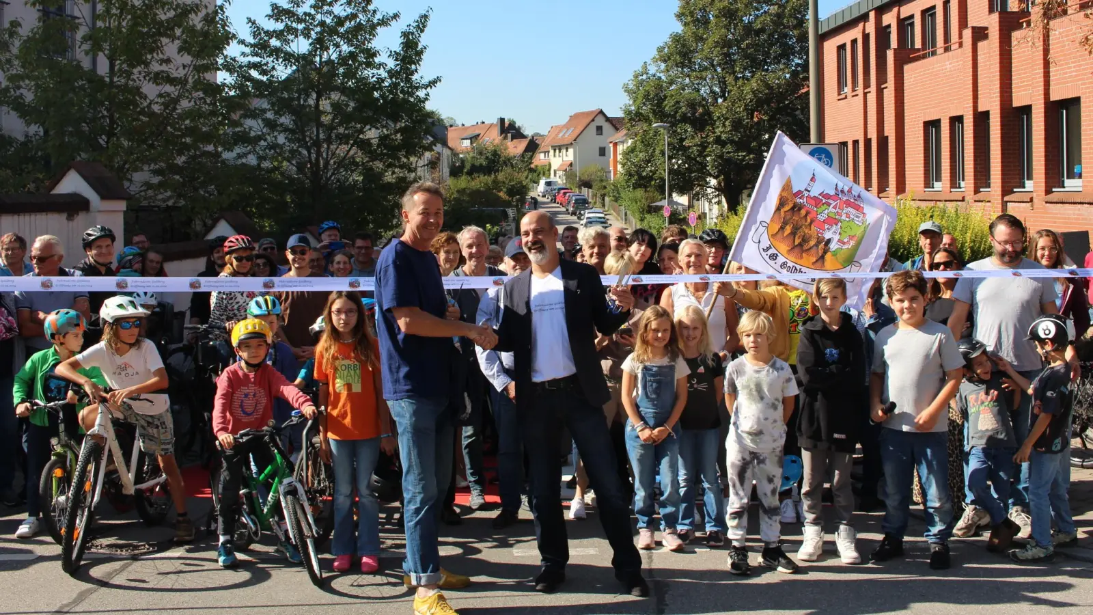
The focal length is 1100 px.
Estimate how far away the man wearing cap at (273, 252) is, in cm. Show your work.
Opposite edges: (262, 238), (282, 273)
Real size ≈ 38.2 cm
Size in pixels = √((282 − 262)² + (273 − 238)²) = 40 px
Distance from the camera = focal length × real size / size in pixels = 1100 × 38.2 / 40 = 1050.5 cm
